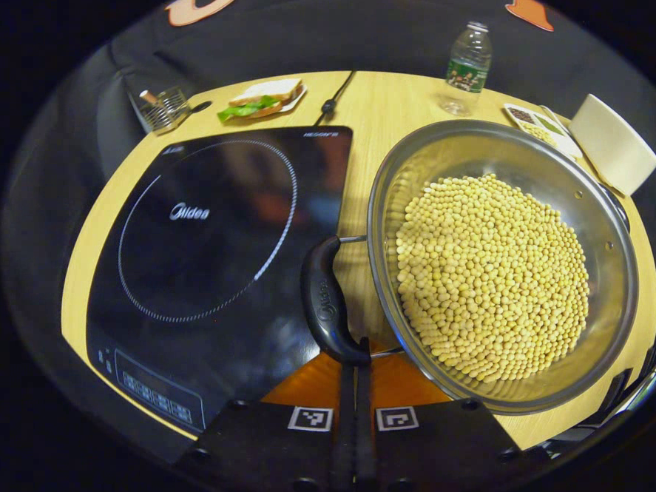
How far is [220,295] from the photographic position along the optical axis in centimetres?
14.4

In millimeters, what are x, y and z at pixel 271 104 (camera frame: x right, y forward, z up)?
(-88, 277, 228)

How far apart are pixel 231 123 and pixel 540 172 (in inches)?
16.33

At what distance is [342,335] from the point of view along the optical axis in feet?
0.332

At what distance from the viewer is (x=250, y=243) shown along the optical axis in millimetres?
160

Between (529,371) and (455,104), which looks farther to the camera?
(455,104)

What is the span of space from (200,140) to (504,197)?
346 mm

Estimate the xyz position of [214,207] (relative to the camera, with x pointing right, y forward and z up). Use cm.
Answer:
(-9.5, 18.0, 3.6)

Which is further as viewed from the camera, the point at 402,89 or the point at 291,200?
the point at 402,89

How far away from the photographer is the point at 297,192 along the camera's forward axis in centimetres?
17.6

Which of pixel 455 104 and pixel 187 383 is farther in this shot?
pixel 455 104

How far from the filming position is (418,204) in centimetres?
17.8

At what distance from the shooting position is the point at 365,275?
174mm

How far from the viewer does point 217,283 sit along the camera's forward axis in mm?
148

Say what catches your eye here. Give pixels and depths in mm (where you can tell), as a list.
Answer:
- sandwich (264, 99): 272 mm
- water bottle (467, 66)
- white toaster (611, 143)
- pot (501, 262)
- induction cooktop (212, 247): 162 mm

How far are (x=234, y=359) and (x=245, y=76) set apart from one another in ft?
2.169

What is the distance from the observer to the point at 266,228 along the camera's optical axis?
6.47 inches

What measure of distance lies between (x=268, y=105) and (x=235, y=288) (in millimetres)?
292
